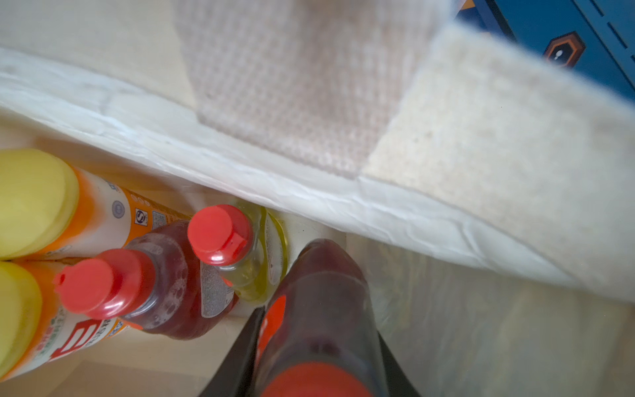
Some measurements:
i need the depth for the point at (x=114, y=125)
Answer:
Maybe 7.0 cm.
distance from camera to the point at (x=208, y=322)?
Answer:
Maybe 18.4 cm.
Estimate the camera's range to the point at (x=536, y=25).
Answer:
That's 31.3 cm.
